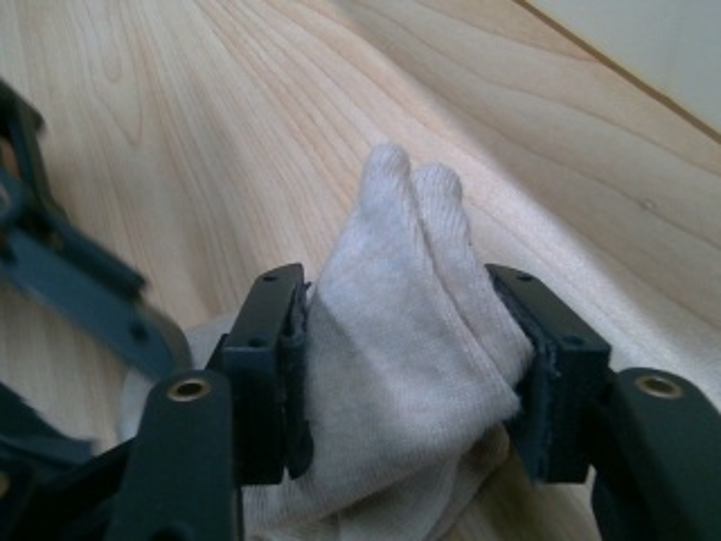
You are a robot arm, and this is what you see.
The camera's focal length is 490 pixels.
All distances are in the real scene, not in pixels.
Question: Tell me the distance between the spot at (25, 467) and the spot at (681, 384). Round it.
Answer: around 8 centimeters

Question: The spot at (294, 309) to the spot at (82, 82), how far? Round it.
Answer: around 21 centimeters

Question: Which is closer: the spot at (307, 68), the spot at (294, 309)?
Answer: the spot at (294, 309)

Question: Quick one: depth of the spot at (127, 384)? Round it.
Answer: around 14 centimeters

